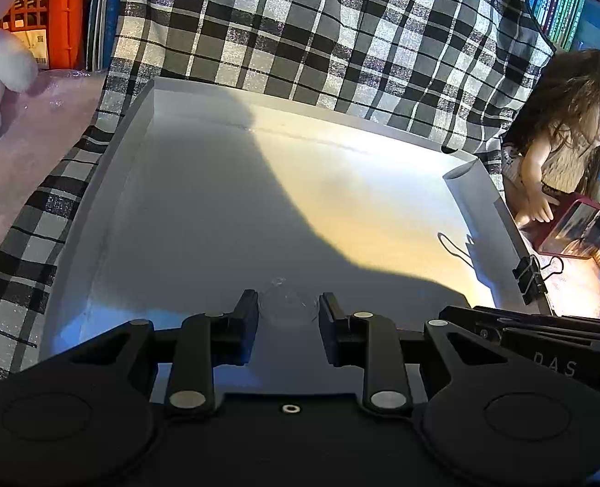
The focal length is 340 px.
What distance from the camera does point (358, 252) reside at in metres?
0.22

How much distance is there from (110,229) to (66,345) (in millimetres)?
76

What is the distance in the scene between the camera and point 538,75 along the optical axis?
0.25m

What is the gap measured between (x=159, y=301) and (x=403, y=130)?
238mm

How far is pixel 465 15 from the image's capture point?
22.7cm

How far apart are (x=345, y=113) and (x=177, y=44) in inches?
5.80

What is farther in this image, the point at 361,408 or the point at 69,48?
the point at 69,48

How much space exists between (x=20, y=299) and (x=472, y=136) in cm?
38.2

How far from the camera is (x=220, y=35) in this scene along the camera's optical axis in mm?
214

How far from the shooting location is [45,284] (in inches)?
5.48

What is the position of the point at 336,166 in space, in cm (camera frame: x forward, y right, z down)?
(25.7, 2.8, -5.9)

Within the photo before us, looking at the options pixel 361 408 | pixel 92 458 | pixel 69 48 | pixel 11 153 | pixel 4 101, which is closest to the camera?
pixel 92 458

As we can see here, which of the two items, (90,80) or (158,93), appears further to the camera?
(90,80)

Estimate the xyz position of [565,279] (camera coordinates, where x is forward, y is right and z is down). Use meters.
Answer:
(0.296, 0.295, 0.047)

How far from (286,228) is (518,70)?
27.8 cm

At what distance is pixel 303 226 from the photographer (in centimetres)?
21.6

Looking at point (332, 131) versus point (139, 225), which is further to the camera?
point (332, 131)

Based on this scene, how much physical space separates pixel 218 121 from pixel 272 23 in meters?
0.09

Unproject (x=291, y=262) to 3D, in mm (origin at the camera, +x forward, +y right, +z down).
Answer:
(198, -5, 11)

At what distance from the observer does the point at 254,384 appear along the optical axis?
152 millimetres

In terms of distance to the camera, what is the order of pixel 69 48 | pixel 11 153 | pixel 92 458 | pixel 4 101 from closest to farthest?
1. pixel 92 458
2. pixel 11 153
3. pixel 4 101
4. pixel 69 48

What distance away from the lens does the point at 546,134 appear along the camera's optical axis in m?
0.30

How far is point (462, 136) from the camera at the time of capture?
0.30 meters
